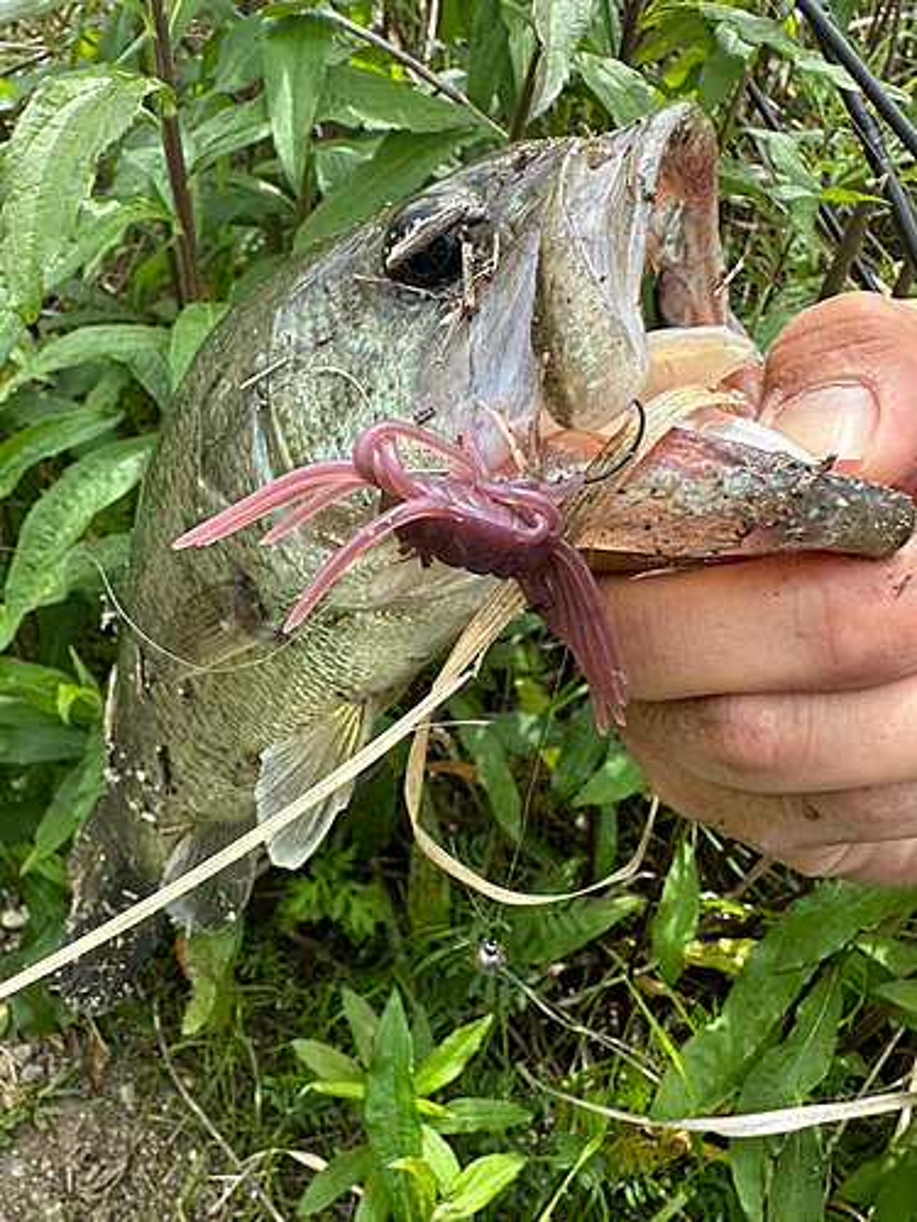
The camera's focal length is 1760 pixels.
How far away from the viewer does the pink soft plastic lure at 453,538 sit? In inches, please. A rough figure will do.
Around 10 inches
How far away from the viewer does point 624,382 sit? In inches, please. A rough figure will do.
Around 10 inches
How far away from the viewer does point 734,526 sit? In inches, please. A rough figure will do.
Around 10 inches
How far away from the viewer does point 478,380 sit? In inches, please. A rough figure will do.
Around 11 inches
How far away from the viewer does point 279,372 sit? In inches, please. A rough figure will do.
Around 13 inches
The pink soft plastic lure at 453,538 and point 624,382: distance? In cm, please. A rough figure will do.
Around 3 centimeters
